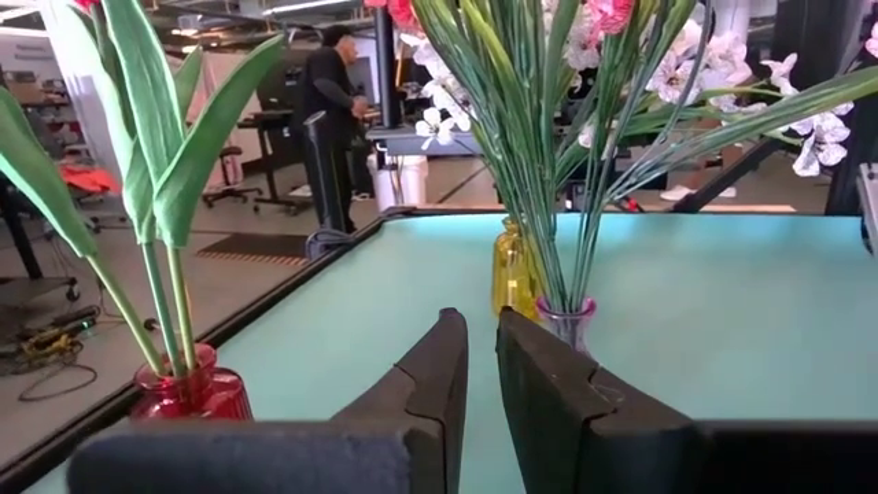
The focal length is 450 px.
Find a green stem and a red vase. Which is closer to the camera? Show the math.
Green stem: pixel (102, 272), depth ≈ 19.5 cm
Red vase: pixel (206, 395), depth ≈ 21.9 cm
Comparison: 19.5 < 21.9
Closer to the camera: green stem
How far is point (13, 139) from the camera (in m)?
0.164
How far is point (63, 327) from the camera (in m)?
2.389
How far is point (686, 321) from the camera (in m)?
0.455
